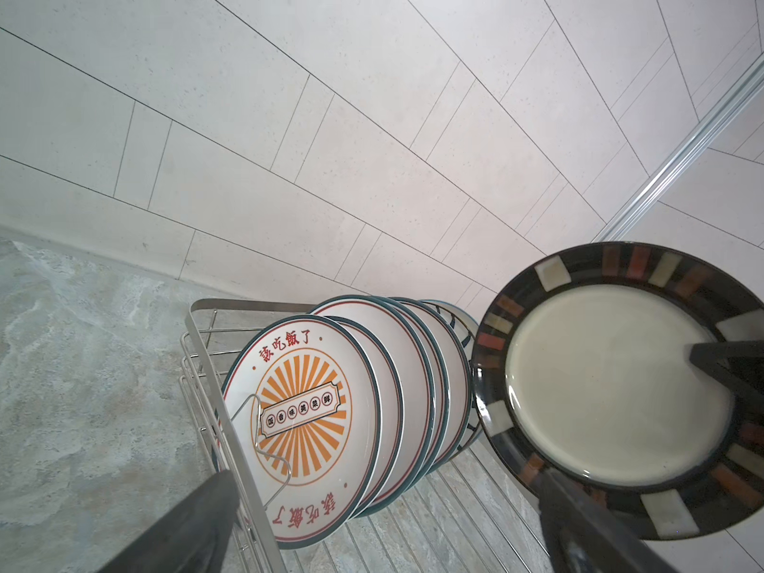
Prompt: If I draw an arrow from the gripper to the orange sunburst at pixel (301, 426), does it point left or right?
Response: left

Prompt: To slide the dark-rimmed cream plate at pixel (609, 387) to the horizontal centre of the photo, which way should it move, right or left?
Response: left

